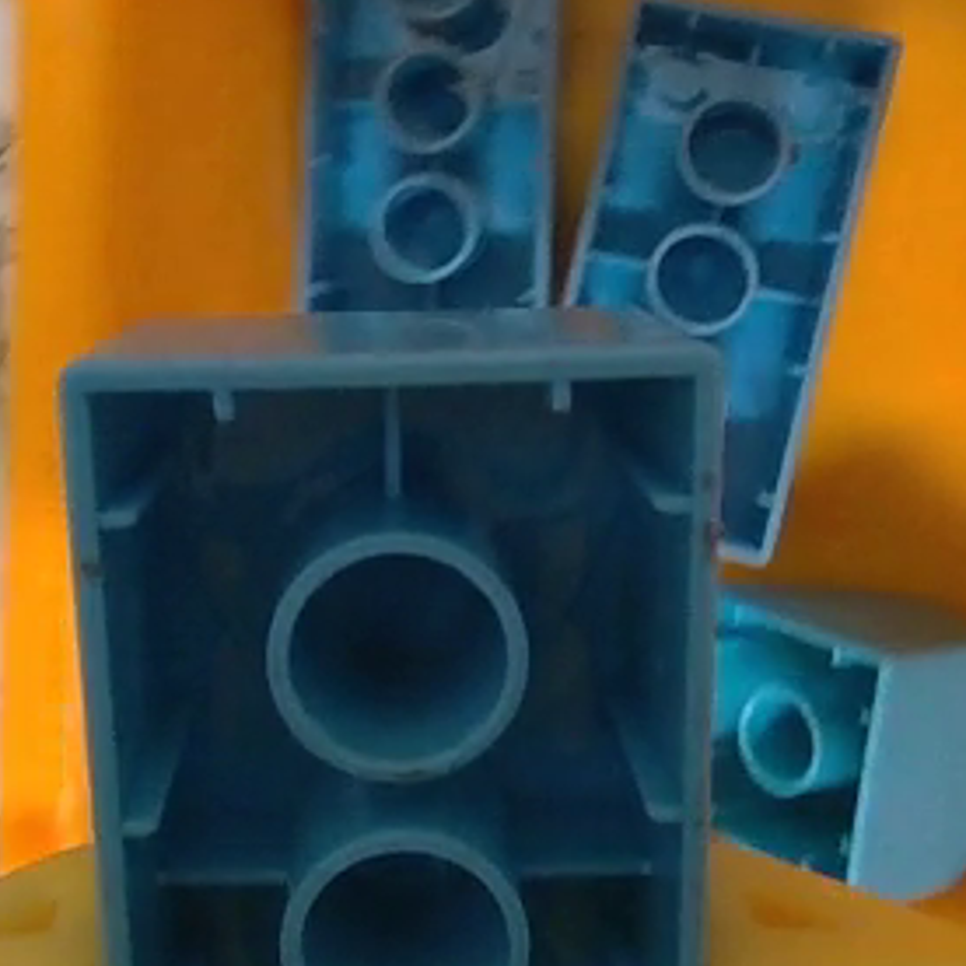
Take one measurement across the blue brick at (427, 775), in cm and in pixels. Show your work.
Real size ≈ 3.1 cm
Opposite edges: (92, 775), (708, 775)
Size in pixels = 708 - 92 = 616 px
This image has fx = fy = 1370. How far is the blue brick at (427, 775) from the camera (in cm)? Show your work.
Depth = focal length · real size / size in pixels = 1370 · 3.1 / 616 = 6.9 cm
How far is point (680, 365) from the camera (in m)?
0.064
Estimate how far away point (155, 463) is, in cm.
7.3
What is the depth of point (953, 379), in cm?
18.0
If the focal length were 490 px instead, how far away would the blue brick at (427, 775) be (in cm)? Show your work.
Depth = focal length · real size / size in pixels = 490 · 3.1 / 616 = 2.5 cm
